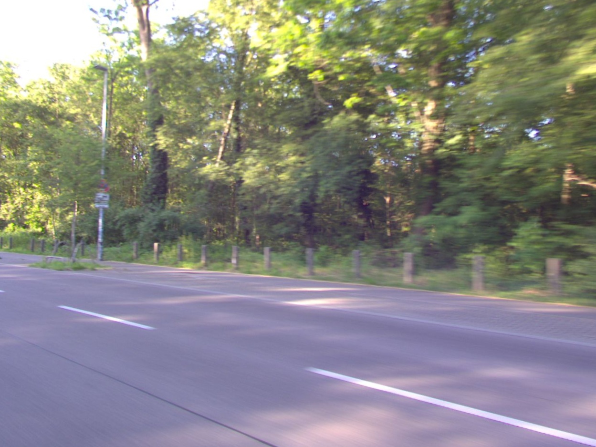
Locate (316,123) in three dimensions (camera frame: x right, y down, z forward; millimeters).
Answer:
(851, -4429, 21621)

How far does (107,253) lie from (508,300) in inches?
780

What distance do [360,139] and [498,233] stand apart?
6.44m

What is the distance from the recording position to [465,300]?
10.0 m

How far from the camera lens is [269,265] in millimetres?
17087

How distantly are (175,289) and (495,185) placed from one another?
458 inches

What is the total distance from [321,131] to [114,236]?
15563 mm

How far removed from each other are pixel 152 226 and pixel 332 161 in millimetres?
10059

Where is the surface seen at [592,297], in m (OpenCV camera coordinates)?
(6.17, 1.50, 10.07)

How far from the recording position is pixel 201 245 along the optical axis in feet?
63.6

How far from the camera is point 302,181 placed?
21364 millimetres

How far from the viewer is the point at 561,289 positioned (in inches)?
400

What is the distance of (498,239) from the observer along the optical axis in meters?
13.7

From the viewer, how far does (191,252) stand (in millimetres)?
20070

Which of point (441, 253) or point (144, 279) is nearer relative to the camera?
point (144, 279)

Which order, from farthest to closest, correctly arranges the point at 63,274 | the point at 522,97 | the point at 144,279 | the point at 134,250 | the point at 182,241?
the point at 134,250, the point at 182,241, the point at 63,274, the point at 144,279, the point at 522,97

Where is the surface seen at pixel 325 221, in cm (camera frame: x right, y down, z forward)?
(124, -10, 2147)

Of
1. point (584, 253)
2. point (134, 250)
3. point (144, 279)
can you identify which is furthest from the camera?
point (134, 250)

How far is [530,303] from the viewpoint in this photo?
9698 millimetres

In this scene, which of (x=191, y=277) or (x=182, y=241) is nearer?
(x=191, y=277)

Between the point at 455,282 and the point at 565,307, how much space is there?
2931 mm

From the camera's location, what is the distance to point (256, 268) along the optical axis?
1720 centimetres

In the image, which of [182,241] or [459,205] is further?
[182,241]
